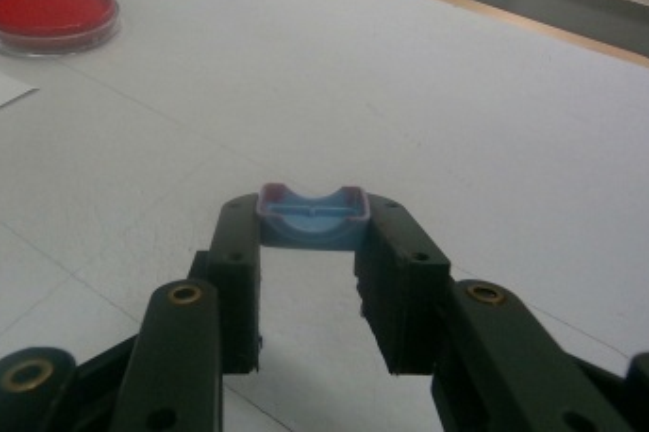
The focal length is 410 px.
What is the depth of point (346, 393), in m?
0.131
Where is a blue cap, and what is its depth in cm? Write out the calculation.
Pixel: (310, 216)
Edges: (256, 215), (368, 220)
Size in the image = √((368 − 256)² + (220 − 215)²) = 112 px
Physical size ≈ 2.2 cm
Distance = focal length × physical size ÷ size in the image = 410 × 2.2 ÷ 112 = 8.1 cm
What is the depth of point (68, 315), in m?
0.136
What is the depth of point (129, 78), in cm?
23.1
